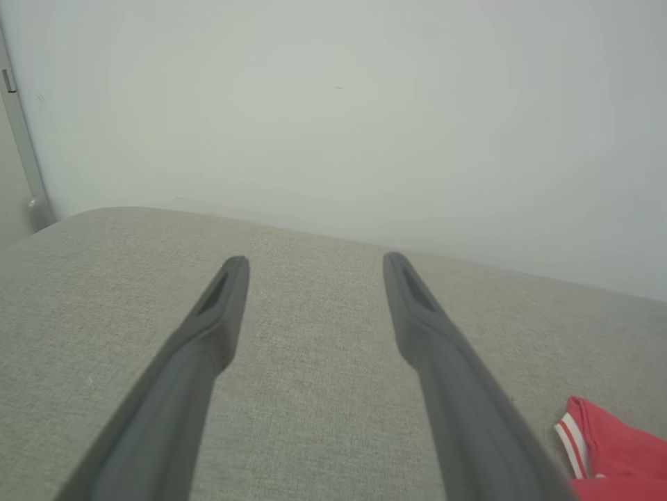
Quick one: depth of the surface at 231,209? 63.4 centimetres
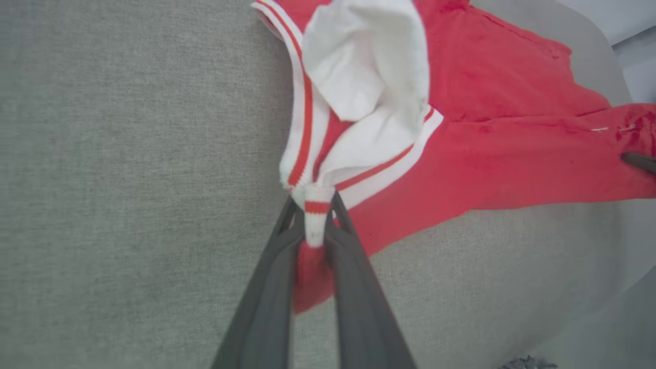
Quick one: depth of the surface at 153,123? 15.2 centimetres
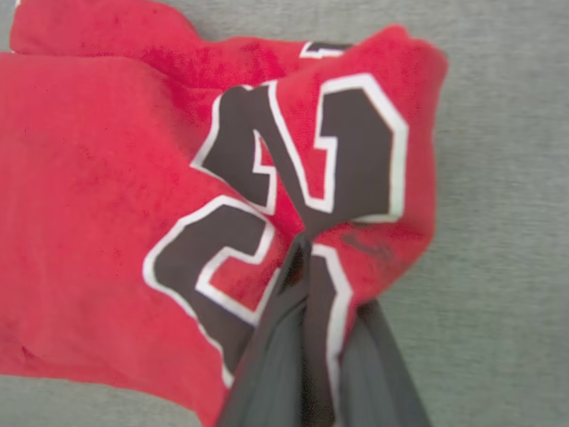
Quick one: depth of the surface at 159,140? 11.0 centimetres
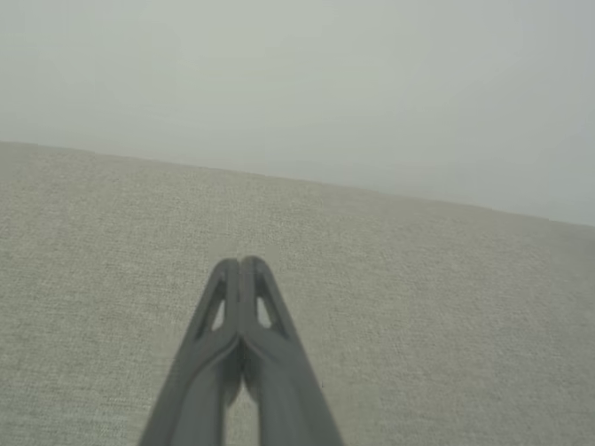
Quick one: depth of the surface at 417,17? 55.6 centimetres
